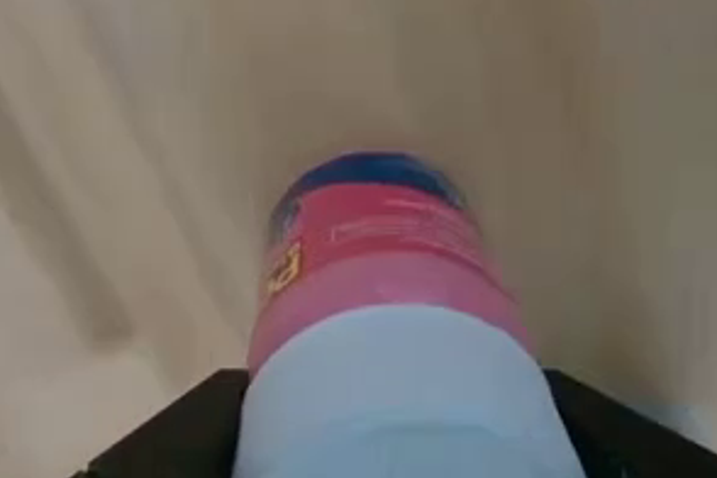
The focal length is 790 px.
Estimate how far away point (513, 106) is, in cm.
14.1
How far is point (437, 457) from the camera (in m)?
0.07
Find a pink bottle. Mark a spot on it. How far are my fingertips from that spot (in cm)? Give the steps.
Where the fingertips would meet: at (399, 399), depth ~ 10.9 cm
Pink bottle: at (388, 342), depth ~ 8.1 cm
Ahead = object depth - fingertip depth = 8.1 - 10.9 = -2.8 cm
Right of the fingertips ~ -0.4 cm
Down from the fingertips ~ -1.1 cm
Straight-line distance = sqrt(ahead**2 + right**2 + down**2) = sqrt((-2.8)**2 + (-0.4)**2 + (-1.1)**2) = 3.0 cm
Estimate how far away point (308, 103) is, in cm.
14.1
